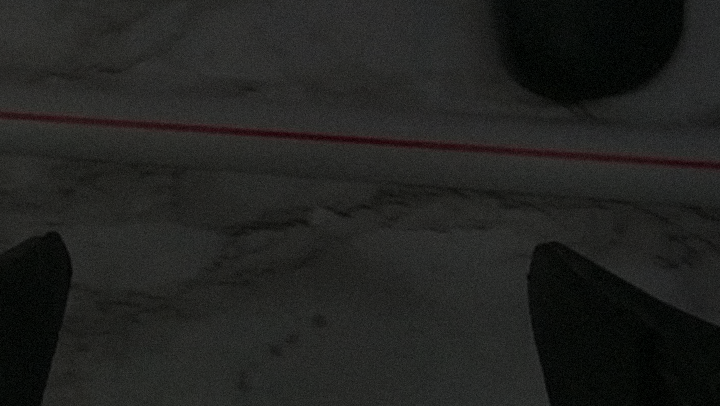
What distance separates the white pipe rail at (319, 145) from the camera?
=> Approximately 26.3 cm
